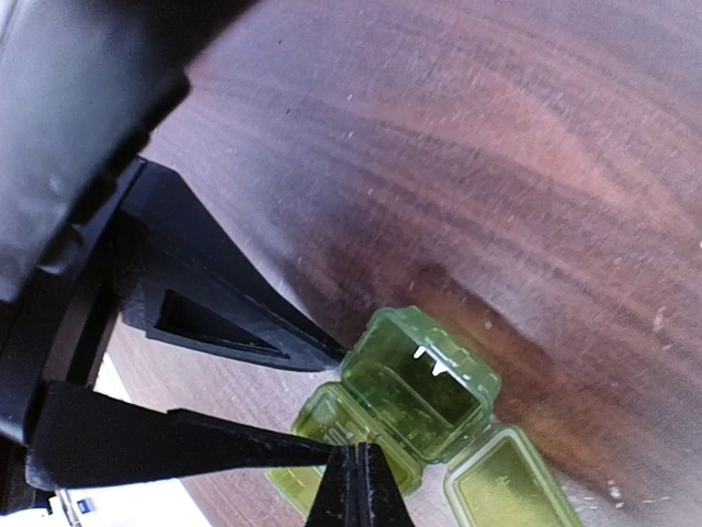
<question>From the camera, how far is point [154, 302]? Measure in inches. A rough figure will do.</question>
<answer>4</answer>
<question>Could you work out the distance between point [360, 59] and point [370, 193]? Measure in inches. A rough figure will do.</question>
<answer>2</answer>
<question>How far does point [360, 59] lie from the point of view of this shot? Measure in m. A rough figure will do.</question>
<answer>0.12</answer>
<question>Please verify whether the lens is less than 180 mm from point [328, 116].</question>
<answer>Yes.</answer>
